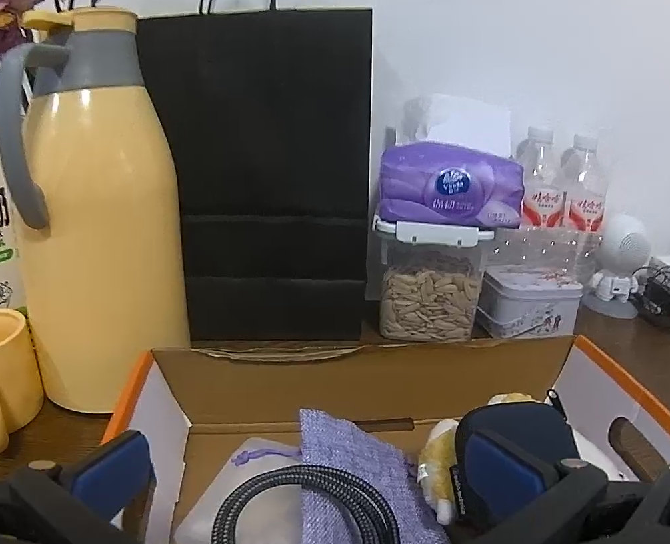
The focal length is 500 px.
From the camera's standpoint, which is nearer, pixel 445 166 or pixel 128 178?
pixel 128 178

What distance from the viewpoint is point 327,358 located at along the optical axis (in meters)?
0.34

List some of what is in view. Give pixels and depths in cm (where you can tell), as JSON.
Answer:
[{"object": "navy zip case", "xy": [519, 431]}, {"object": "tin", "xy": [528, 299], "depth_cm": 49.9}, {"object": "black paper bag", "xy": [271, 165], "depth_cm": 46.1}, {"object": "seed jar", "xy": [429, 292], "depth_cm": 48.7}, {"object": "coiled black braided cable", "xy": [259, 505]}, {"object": "yellow jug", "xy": [99, 212], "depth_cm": 31.8}]

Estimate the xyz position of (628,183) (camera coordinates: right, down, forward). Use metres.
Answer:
(0.414, -0.131, 0.610)

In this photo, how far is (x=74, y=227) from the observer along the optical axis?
0.31 meters

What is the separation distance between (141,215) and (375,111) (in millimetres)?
318

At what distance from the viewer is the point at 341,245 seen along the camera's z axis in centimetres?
48.4

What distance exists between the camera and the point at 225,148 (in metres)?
0.46

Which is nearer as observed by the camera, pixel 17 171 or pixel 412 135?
pixel 17 171

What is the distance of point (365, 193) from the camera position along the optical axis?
18.44 inches

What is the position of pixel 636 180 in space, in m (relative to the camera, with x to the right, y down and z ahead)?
(0.429, -0.138, 0.609)

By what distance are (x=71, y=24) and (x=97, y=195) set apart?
131 millimetres

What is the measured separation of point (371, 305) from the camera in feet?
1.82

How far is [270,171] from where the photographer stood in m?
0.46

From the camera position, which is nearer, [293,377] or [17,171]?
[17,171]

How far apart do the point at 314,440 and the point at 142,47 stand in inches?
15.38

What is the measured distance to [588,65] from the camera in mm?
554
